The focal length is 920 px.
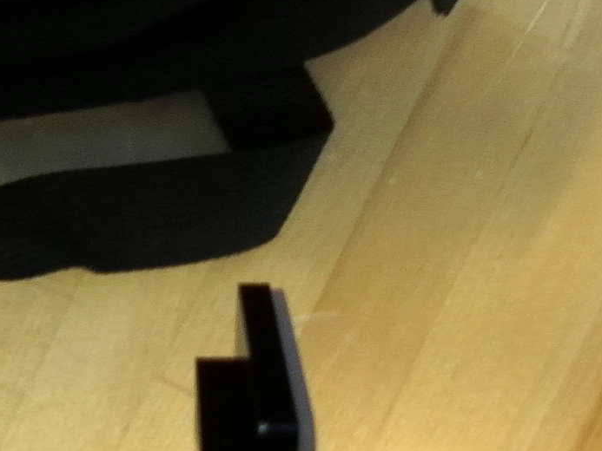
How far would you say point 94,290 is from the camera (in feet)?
0.745

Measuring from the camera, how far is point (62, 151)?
229 millimetres

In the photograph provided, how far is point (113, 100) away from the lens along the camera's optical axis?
0.217m

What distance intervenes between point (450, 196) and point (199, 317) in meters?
0.069

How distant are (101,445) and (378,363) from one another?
0.239ft

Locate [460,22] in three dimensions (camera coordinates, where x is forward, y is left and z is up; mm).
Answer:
(238, -39, 50)

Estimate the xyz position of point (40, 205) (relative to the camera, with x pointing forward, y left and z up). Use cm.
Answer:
(21.1, 6.2, 0.5)

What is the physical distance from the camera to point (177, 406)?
0.746 ft

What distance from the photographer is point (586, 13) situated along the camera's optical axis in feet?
0.788

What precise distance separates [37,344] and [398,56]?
117 mm

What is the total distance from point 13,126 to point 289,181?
0.073 metres

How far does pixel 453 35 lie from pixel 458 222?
0.153ft

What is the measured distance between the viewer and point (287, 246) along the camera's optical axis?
9.11 inches

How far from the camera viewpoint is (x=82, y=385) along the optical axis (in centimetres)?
22.6

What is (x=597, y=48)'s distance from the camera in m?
0.240

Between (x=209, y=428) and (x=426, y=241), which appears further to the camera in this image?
(x=426, y=241)

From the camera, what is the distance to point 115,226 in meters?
0.215

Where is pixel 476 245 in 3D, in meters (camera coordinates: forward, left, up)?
(0.235, -0.042, -0.005)

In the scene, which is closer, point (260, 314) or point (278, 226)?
point (260, 314)

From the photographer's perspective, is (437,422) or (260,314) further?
(437,422)

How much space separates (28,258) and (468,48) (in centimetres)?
12.1
